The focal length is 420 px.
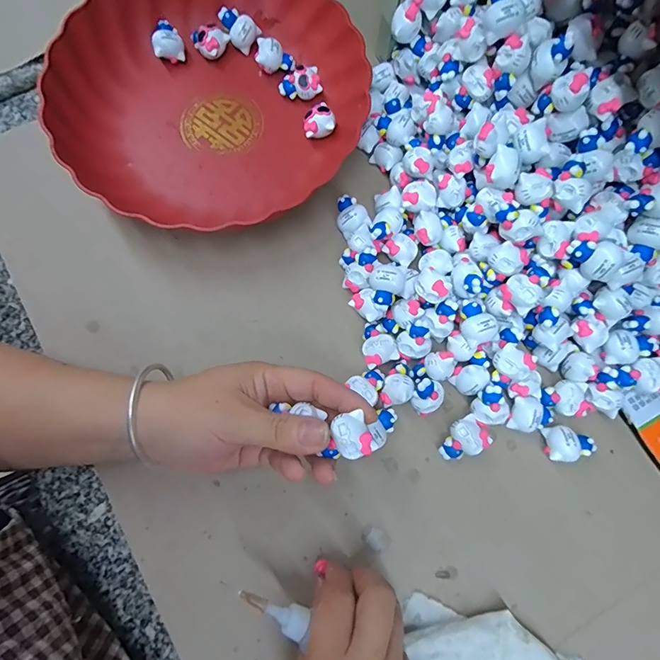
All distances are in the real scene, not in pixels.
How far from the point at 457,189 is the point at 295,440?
0.732ft

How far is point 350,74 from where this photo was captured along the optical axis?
1.131 feet

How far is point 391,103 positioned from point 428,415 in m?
0.252

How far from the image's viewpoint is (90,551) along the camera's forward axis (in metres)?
0.284

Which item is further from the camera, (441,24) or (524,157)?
(441,24)

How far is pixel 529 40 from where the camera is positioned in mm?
274

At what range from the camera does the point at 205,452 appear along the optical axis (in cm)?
23.2

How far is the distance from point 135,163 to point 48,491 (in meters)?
0.264

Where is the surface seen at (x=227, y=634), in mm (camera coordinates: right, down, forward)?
(-68, 203, 277)

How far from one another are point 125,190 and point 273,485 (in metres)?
0.259

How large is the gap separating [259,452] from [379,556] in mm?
117

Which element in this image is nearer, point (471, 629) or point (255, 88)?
point (471, 629)

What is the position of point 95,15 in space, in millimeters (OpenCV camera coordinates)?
(-193, -258, 341)

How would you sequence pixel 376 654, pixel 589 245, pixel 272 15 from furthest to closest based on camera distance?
pixel 272 15 > pixel 589 245 > pixel 376 654

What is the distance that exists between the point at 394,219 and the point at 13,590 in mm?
319

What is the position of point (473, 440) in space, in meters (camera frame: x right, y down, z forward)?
(0.100, 0.077, 0.291)

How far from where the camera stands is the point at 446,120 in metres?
0.304

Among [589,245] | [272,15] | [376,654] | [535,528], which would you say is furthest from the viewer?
[272,15]

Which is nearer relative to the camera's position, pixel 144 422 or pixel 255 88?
pixel 144 422

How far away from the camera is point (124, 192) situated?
335 millimetres

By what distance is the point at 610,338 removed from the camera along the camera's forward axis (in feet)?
0.982

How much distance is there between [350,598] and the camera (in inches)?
9.58

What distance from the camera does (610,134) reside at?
0.918 feet
